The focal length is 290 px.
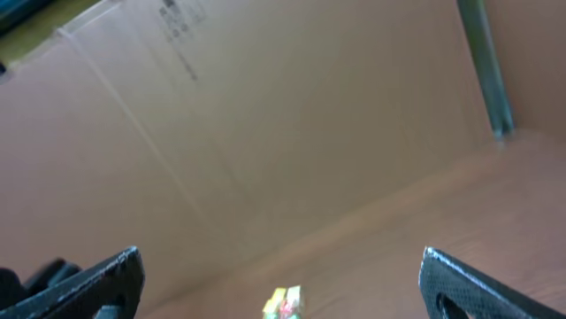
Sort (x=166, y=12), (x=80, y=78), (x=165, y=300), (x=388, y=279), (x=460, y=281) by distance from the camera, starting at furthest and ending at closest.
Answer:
(x=165, y=300)
(x=80, y=78)
(x=166, y=12)
(x=388, y=279)
(x=460, y=281)

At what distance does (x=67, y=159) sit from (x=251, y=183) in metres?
0.482

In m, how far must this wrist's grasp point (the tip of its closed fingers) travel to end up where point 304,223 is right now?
0.739

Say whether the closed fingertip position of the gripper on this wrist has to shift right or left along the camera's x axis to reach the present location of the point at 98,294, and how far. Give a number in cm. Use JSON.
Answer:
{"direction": "left", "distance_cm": 4.6}

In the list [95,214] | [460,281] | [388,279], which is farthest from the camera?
[95,214]

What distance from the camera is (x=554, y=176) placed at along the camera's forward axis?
0.572m

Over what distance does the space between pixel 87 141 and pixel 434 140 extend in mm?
891

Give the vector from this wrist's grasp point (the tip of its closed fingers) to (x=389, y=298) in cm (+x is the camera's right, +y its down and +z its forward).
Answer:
(20.4, 22.7, 43.8)

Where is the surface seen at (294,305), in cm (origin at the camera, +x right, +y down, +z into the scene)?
(3.0, 30.7, 59.7)

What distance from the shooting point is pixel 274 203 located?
0.791 meters

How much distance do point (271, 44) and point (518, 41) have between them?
0.526 m

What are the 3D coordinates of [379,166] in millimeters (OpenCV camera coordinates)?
(264, 21, 763)

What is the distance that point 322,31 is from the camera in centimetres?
64.6

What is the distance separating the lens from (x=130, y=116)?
705mm

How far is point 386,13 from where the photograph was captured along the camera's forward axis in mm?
635

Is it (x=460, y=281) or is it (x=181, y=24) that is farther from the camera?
(x=181, y=24)

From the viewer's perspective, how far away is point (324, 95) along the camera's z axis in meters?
0.695

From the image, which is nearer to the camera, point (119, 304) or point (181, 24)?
point (119, 304)

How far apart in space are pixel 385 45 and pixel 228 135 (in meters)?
0.428

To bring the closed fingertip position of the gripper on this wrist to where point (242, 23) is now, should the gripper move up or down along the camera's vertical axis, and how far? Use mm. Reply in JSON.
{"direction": "up", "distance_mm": 335}

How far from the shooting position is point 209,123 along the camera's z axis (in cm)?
71.3

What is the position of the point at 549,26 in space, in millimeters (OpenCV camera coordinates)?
(500, -245, 530)

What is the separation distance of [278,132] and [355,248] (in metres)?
0.340

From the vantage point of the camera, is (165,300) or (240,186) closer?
(240,186)

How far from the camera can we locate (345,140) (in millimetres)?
736

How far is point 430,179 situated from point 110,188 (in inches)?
33.72

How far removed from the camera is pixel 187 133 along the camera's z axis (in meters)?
0.720
